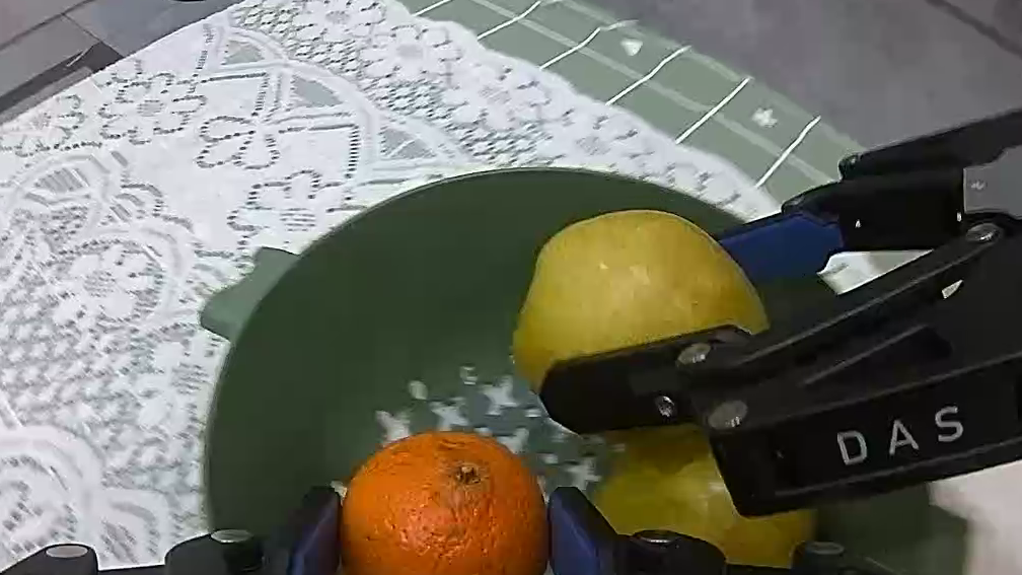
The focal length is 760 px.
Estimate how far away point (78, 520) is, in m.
0.249
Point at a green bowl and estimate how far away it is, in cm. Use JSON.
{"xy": [372, 337], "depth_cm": 24.8}
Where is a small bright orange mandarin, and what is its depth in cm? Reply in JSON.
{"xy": [445, 543], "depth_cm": 13.2}
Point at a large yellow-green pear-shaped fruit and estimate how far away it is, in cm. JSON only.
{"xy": [619, 277], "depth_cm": 17.7}
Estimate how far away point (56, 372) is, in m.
0.289
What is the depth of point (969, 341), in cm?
9.3
